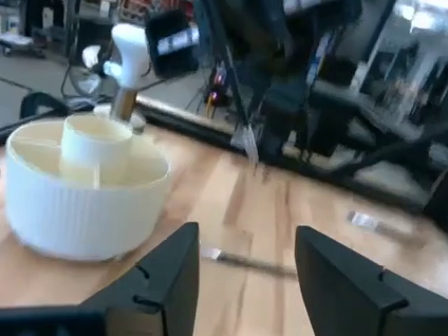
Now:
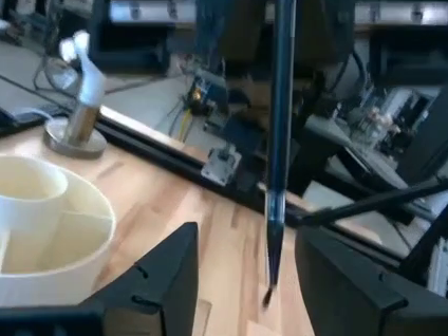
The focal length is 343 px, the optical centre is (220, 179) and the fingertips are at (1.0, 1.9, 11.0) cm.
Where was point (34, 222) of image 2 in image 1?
[112, 157]
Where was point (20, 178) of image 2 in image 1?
[99, 128]
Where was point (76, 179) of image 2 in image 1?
[135, 135]
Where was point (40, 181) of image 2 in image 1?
[114, 130]
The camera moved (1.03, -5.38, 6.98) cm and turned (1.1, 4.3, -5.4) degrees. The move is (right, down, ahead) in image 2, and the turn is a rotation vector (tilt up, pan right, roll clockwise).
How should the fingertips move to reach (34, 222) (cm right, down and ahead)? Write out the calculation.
Same point in image 1: (112, 157)
Lens distortion: small
Without the rotation = (112, 157) rotated by (-1.1, -4.3, 5.4) degrees = (86, 152)
Disparity in y = 152 − 222 = -70 px
Pixels from centre = 152 − 179 = -27 px
Depth = (focal length × move down − pixels from centre × move ahead) / disparity = (343 × (-5.38) − (-27) × 6.98) / (-70) = (-1845.34 − (-188.46)) / (-70) = -1656.88 / (-70) = 23.7 cm
Right of the camera ≈ -13.0 cm
Down from the camera ≈ 3.0 cm
Offset = (right, down, depth) − fingertips = (-13.0, 3.0, 23.7) − (1.0, 1.9, 11.0) = (-14.0, 1.1, 12.7) cm
Would closing now pinch that exact spot? no
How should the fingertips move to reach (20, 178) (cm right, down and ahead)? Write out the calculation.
Same point in image 1: (99, 128)
Lens distortion: small
Without the rotation = (99, 128) rotated by (-1.1, -4.3, 5.4) degrees = (75, 121)
Disparity in y = 121 − 178 = -57 px
Pixels from centre = 121 − 179 = -58 px
Depth = (focal length × move down − pixels from centre × move ahead) / disparity = (343 × (-5.38) − (-58) × 6.98) / (-57) = (-1845.34 − (-404.84)) / (-57) = -1440.5 / (-57) = 25.3 cm
Right of the camera ≈ -14.9 cm
Down from the camera ≈ -0.1 cm
Offset = (right, down, depth) − fingertips = (-14.9, -0.1, 25.3) − (1.0, 1.9, 11.0) = (-15.9, -2.0, 14.3) cm
Would closing now pinch that exact spot? no
